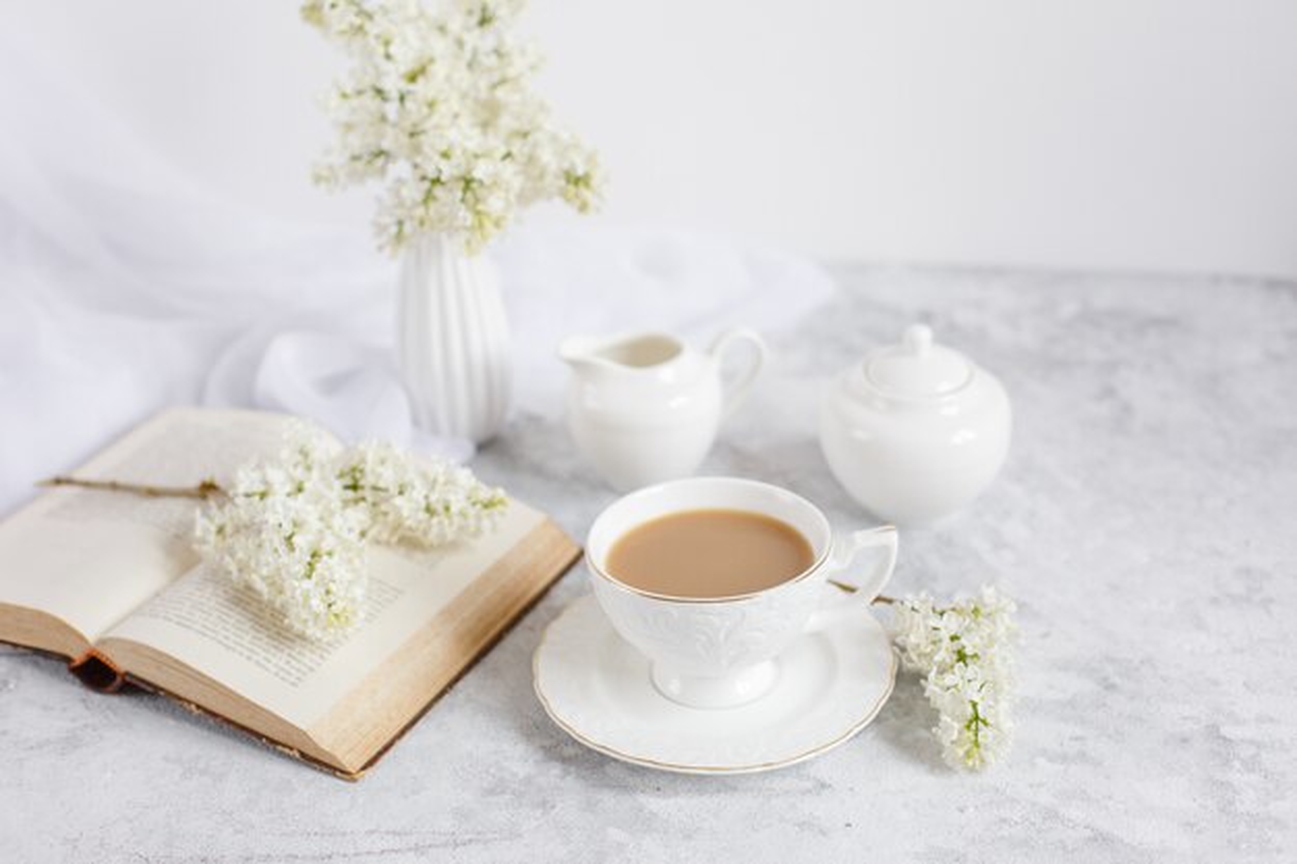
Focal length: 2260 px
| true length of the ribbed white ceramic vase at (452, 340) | 10.5 cm |
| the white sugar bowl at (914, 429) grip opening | 8.9 cm |
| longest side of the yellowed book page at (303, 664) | 19.4 cm |
